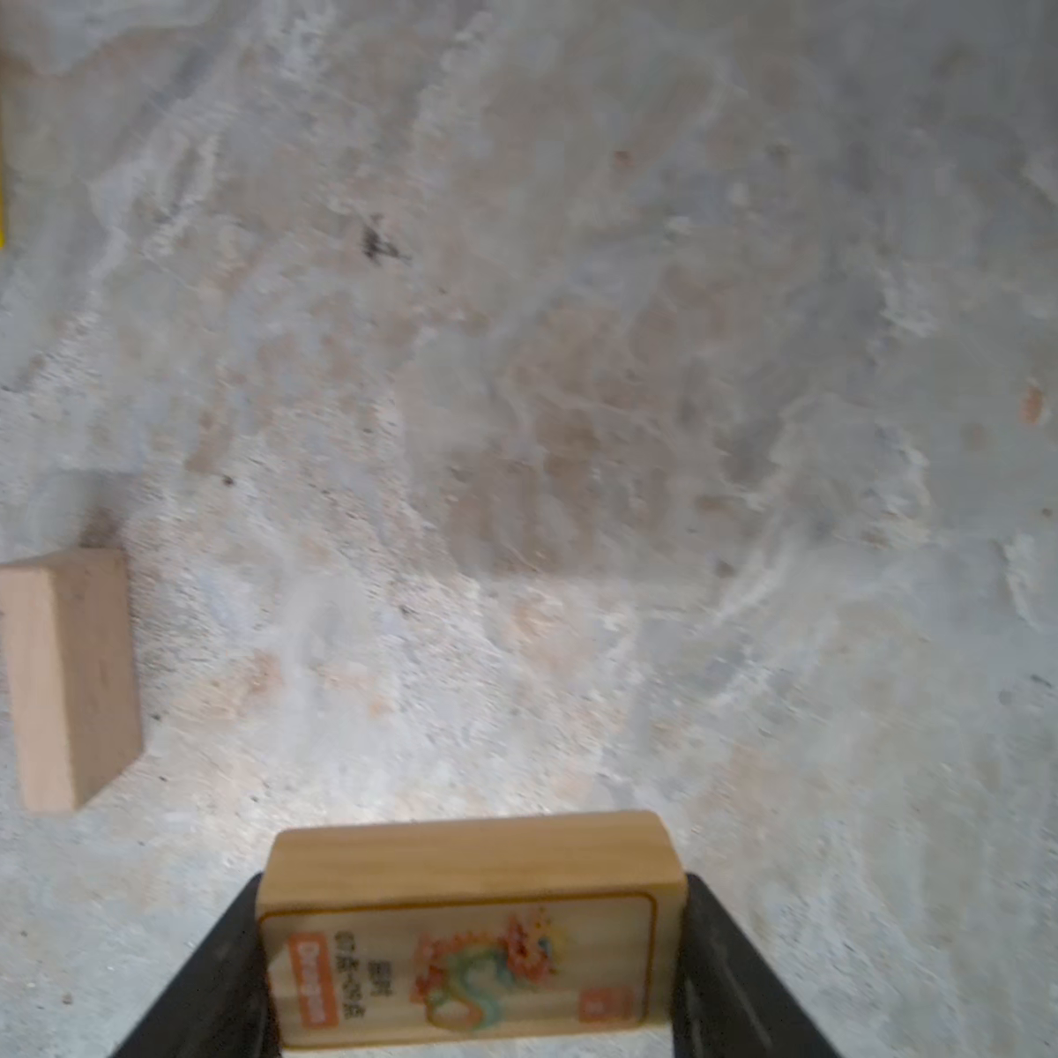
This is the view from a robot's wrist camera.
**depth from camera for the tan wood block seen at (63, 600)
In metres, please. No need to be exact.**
0.14 metres.

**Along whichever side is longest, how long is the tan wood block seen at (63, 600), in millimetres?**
60 millimetres.

